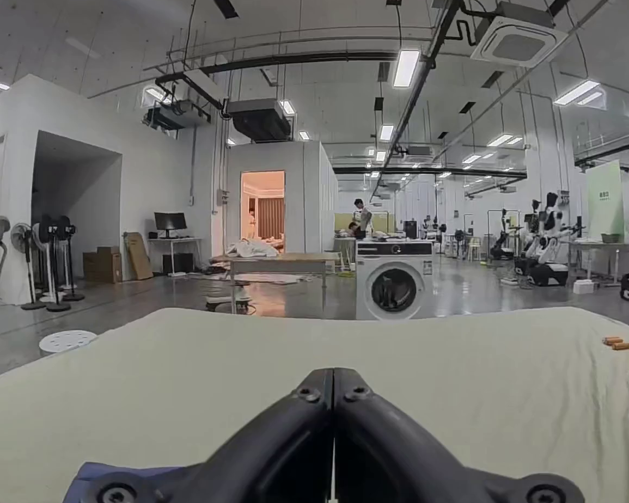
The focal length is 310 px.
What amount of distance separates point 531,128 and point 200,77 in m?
7.417

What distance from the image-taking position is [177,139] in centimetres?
673.5

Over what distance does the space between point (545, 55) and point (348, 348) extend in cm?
448.0

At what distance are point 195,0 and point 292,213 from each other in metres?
5.232

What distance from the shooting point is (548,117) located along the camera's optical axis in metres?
5.630

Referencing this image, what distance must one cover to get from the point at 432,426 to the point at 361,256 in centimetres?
183.8

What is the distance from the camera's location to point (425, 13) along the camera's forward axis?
4709 millimetres

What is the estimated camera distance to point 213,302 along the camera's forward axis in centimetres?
335.7

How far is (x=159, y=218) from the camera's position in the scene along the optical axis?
18.718ft

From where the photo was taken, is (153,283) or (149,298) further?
(153,283)

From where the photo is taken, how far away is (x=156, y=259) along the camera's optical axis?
5956 millimetres

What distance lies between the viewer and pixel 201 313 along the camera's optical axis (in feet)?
4.286

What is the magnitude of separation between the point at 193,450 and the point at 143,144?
254.93 inches

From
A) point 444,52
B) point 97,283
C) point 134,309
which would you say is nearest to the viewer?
point 134,309

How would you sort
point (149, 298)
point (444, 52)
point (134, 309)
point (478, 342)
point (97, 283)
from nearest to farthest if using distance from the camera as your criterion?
point (478, 342) → point (134, 309) → point (149, 298) → point (97, 283) → point (444, 52)

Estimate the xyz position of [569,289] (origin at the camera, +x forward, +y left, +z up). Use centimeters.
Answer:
(372.8, -398.6, -65.2)

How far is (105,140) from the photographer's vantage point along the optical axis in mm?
4408

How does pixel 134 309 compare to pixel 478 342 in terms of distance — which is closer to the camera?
pixel 478 342

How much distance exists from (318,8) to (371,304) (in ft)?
19.034

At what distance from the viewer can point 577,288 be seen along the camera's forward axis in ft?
11.087

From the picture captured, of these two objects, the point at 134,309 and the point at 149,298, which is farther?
the point at 149,298

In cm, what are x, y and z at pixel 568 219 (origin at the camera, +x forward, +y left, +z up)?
(554.7, -588.7, 67.7)

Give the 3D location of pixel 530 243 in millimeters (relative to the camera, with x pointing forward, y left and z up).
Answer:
(5174, -4290, 126)
